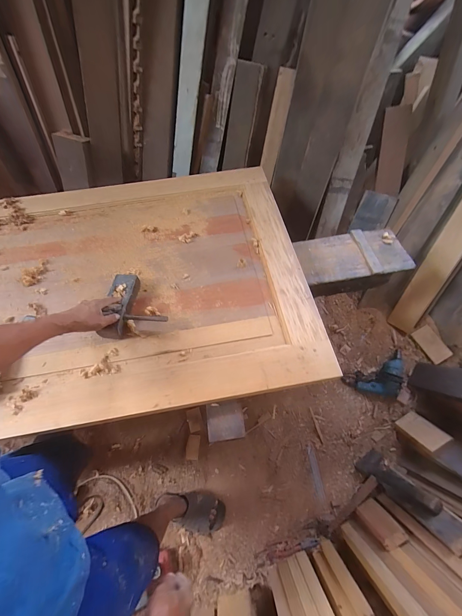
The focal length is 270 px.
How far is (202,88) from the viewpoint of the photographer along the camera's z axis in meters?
0.999

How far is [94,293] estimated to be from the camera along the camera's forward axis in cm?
78.2

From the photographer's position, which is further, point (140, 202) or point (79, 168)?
point (79, 168)

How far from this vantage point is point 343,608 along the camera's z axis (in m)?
0.745

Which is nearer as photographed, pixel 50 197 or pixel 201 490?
pixel 50 197

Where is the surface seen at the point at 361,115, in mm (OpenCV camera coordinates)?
(477, -703, 987)

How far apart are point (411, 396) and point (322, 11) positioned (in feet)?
4.727

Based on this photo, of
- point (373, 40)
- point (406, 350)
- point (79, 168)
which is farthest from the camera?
point (406, 350)

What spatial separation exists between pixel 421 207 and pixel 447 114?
1.048 ft

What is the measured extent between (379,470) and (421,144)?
127.7 centimetres

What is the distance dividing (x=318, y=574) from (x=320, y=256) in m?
1.026

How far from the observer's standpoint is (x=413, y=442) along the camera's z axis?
1.053 meters

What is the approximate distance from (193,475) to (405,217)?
55.29 inches

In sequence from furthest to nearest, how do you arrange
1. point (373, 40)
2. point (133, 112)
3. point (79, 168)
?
point (79, 168) → point (133, 112) → point (373, 40)

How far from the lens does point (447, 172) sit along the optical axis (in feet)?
3.432

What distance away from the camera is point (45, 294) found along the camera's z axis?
2.575ft

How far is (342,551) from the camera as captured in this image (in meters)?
0.941

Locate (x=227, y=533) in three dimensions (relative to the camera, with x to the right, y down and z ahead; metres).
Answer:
(-0.014, 0.851, 1.023)

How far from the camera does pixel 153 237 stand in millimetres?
886

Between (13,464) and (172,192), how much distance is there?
0.886 m

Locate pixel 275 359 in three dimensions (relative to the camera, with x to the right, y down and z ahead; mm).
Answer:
(109, 126, 667)

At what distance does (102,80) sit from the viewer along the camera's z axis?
33.65 inches
